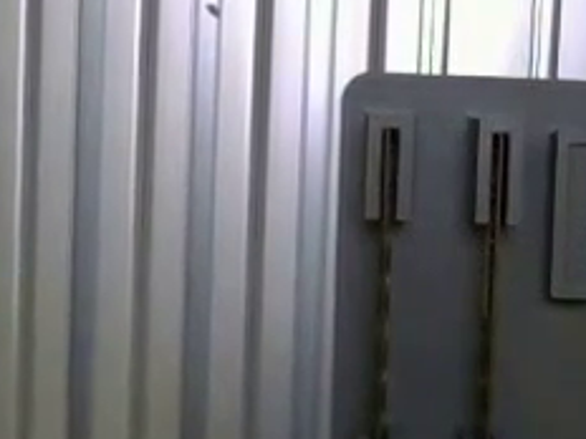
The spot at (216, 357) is 0 centimeters above the table.
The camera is 35 centimeters above the table.
